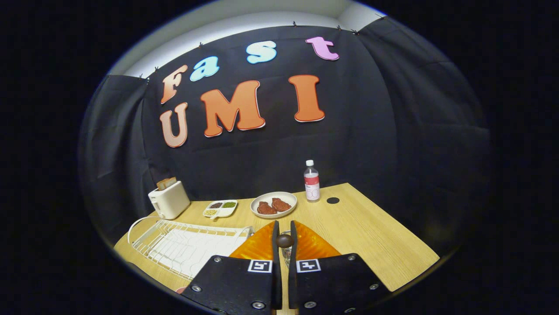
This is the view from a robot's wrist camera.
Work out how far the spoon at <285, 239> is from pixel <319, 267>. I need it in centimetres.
Around 4.4 cm, point to point.
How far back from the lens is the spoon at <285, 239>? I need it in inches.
Somewhere near 3.8 in.
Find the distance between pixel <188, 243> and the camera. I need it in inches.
Approximately 12.1 in.
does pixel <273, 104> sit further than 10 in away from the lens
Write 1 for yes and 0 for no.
1
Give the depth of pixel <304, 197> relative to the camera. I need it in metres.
That's 0.626 m.
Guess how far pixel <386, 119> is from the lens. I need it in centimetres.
Its depth is about 60.1 cm.
